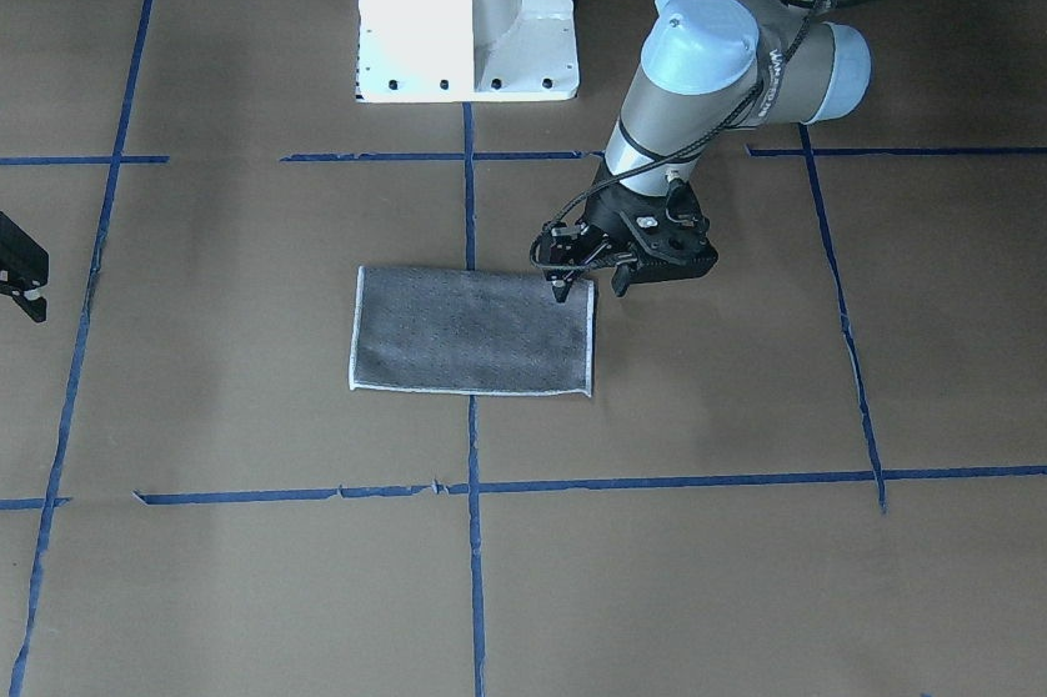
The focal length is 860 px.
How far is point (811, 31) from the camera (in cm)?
67.4
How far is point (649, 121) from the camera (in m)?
0.67
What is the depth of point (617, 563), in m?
0.81
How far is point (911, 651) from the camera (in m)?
0.79
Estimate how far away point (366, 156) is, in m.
0.99
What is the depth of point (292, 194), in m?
0.96
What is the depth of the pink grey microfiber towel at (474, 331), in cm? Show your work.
Edge pixels: (353, 327), (594, 335)
True span ≈ 24.9 cm
Span in the image = sqrt((594 - 353)^2 + (335 - 327)^2) = 241 px
Distance = focal length * true span / span in the image = 860 * 24.9 / 241 = 88.9 cm
